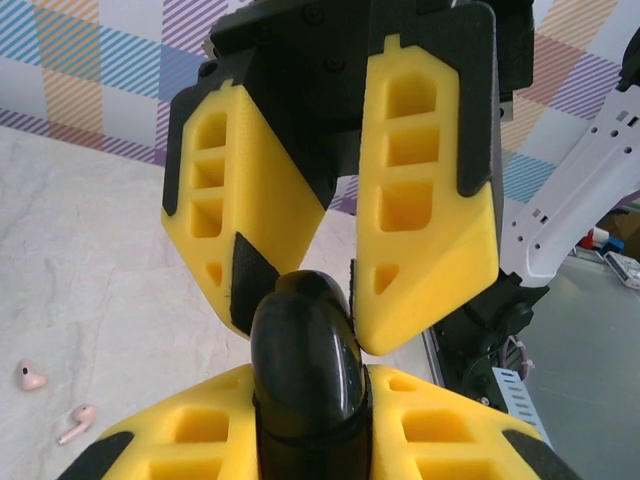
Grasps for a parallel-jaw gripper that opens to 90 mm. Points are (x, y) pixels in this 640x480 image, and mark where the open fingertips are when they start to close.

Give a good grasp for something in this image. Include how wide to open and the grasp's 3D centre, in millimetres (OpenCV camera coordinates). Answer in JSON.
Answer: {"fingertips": [[5, 396], [49, 364]], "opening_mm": 37, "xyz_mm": [-244, 118, 332]}

